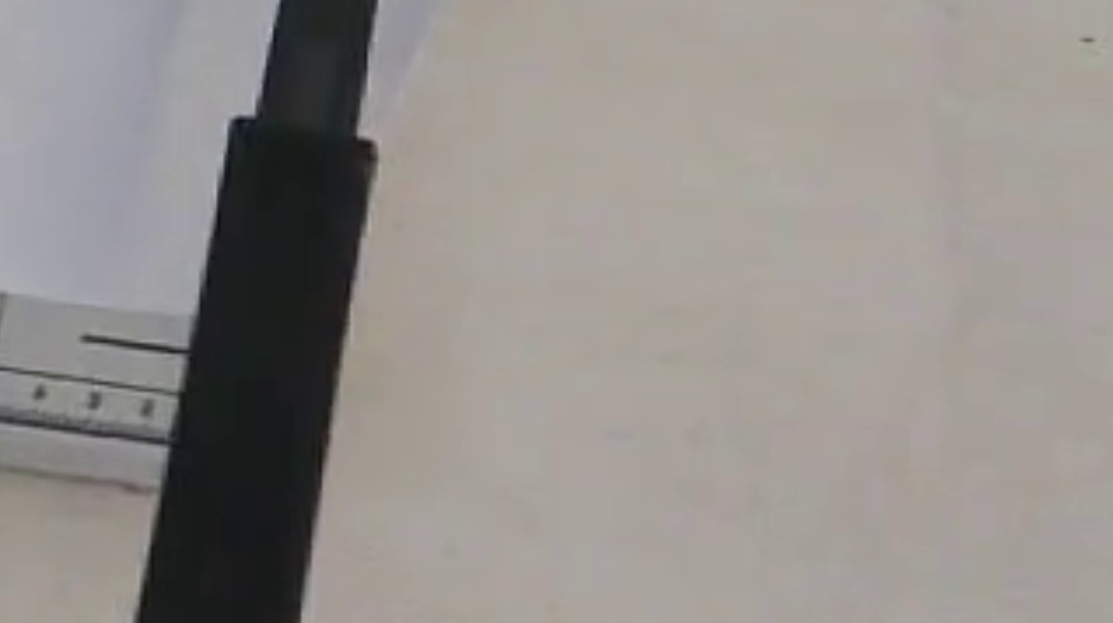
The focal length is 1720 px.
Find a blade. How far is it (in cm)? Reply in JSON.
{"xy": [232, 586], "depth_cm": 19.4}
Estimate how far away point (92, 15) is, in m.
0.341
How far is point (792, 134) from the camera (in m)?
0.388
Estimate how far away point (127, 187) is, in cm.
33.0
